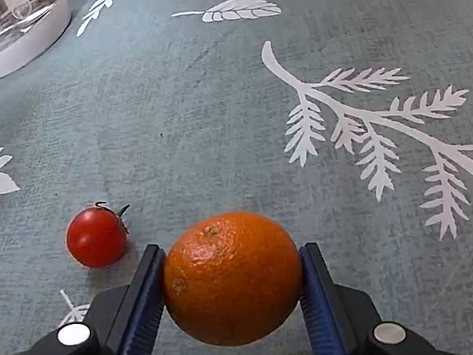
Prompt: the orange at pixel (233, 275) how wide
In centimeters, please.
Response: Best guess: 3.7cm.

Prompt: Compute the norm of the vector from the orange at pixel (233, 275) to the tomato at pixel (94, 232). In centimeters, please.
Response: Straight line: 9.8cm.

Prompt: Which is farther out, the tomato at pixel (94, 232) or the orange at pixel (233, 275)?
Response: The tomato is more distant.

